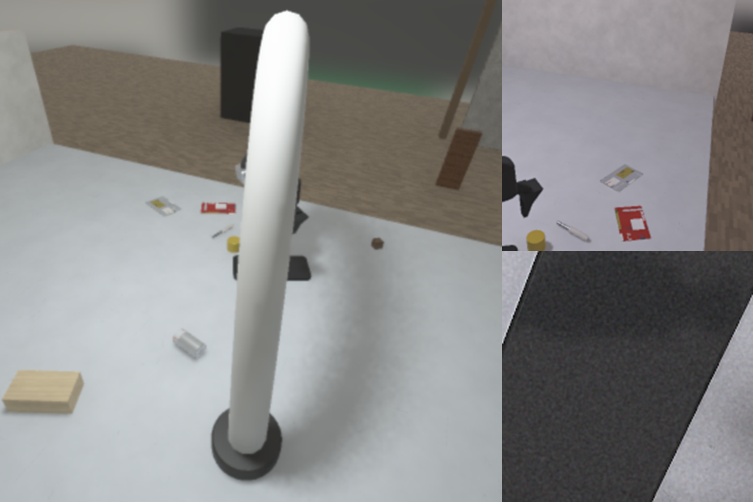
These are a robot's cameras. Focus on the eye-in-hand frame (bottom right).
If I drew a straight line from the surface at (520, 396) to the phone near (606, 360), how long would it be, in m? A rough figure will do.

0.03 metres

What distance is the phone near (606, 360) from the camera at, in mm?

210 millimetres

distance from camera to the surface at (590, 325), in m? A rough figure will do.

0.21 metres

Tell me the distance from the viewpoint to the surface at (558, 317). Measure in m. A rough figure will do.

0.20 metres

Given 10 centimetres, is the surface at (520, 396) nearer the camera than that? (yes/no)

no

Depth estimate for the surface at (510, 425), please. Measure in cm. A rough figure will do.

22 centimetres

